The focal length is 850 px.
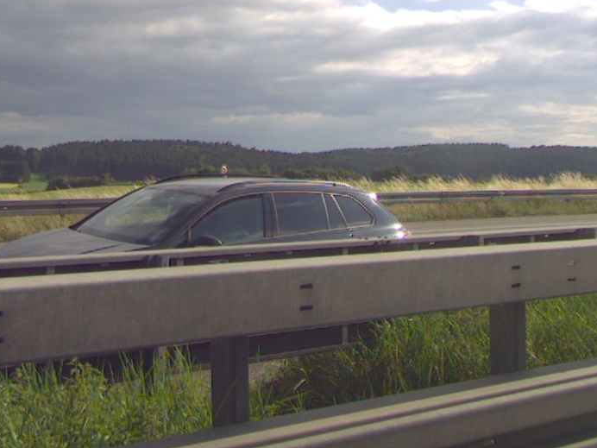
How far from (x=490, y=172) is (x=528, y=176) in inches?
45.1

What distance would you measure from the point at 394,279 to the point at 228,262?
157 inches

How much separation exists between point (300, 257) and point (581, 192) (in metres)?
26.7

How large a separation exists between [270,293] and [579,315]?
10.2 feet

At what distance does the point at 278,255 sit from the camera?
5414 millimetres

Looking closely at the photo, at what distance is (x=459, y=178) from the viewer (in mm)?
26282

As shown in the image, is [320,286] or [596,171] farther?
[596,171]

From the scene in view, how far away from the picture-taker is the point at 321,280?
326 inches

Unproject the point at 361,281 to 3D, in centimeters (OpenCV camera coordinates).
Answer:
(55, 52, 865)

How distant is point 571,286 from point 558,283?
0.26 ft

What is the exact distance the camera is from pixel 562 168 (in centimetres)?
3041

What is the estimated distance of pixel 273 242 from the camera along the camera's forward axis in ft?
17.1

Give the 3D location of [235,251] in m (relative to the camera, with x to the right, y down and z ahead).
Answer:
(-0.39, 0.16, 5.16)

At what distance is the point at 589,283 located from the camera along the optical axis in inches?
144

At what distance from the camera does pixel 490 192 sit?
26470mm

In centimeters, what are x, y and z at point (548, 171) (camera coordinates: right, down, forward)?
(792, -175, 3064)

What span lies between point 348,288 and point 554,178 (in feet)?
76.5

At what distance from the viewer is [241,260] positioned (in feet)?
17.1

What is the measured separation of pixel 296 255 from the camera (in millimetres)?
5524
